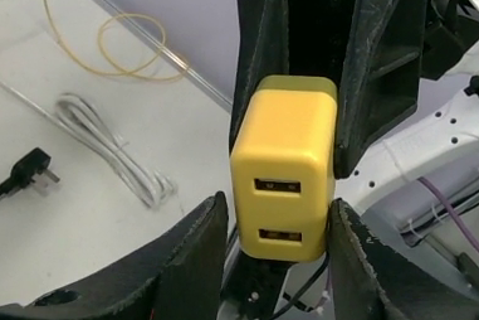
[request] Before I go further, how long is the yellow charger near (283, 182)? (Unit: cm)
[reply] 5.5 cm.
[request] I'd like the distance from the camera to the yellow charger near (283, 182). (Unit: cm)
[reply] 13.0 cm.
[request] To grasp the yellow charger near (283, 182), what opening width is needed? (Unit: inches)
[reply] 1.0 in.
